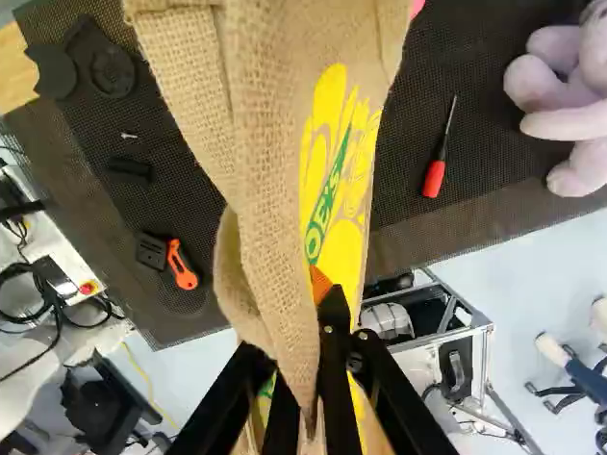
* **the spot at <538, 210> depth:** 44.8 cm.
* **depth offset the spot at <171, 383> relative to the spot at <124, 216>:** 97.6 cm.
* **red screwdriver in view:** Yes.
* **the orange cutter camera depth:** 44.8 cm.
